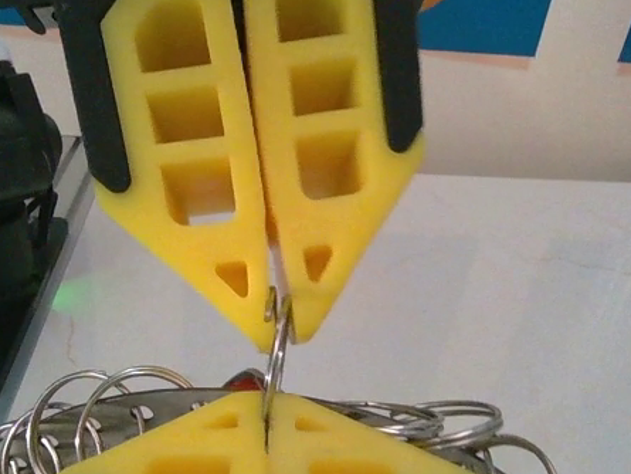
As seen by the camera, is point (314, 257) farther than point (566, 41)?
No

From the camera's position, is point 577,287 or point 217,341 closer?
point 217,341

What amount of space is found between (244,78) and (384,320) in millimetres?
334

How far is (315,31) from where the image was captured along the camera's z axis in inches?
3.56

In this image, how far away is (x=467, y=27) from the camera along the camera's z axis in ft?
2.120

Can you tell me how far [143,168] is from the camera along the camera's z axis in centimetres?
8.3

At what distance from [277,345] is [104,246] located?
15.25 inches

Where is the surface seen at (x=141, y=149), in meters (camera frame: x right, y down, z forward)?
(-0.027, -0.013, 0.082)

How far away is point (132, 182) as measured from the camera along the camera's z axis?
83 mm

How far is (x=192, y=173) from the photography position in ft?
0.286

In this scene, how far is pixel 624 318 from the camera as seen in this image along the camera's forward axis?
1.469ft

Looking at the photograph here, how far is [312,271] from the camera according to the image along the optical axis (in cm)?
9.3

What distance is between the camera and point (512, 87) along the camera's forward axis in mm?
695

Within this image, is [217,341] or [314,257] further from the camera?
[217,341]

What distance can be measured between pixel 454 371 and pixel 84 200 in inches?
13.93

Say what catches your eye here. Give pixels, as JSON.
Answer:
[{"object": "ring", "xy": [278, 352]}]

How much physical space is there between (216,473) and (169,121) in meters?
0.053

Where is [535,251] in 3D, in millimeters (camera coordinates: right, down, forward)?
(197, 13, 525)
